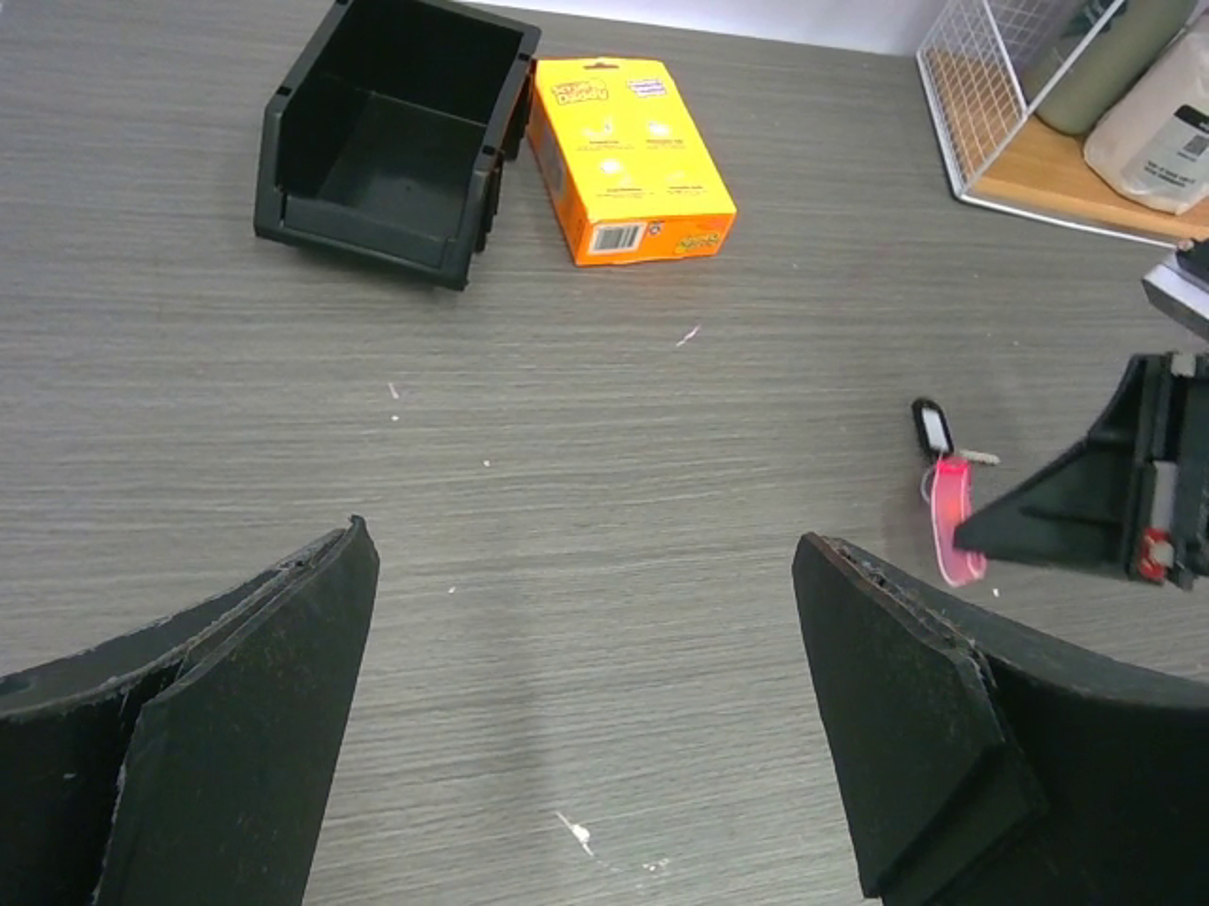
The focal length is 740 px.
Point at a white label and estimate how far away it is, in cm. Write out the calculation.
Location: (611, 236)
Endpoints: (591, 240), (640, 237)
Span in pixels = sqrt((640 - 591)**2 + (240 - 237)**2) = 49 px
Actual span ~ 3.2 cm
Distance from the camera = focal length * actual span / span in pixels = 740 * 3.2 / 49 = 48.3 cm
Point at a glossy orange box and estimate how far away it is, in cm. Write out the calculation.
Location: (635, 187)
Endpoints: (546, 186), (698, 133)
Span in pixels = sqrt((698 - 546)**2 + (186 - 133)**2) = 161 px
Actual span ~ 11.0 cm
Distance from the camera = focal length * actual span / span in pixels = 740 * 11.0 / 161 = 50.6 cm
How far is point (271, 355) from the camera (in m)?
0.402
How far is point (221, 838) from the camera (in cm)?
8.7
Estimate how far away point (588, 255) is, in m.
0.468
